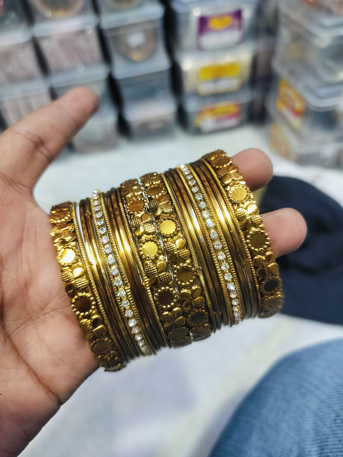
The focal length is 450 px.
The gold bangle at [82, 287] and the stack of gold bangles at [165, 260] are 3.2 centimetres apart.
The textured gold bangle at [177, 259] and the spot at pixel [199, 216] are 1.9 centimetres apart.
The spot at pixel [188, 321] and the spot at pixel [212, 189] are 5.2 centimetres apart.
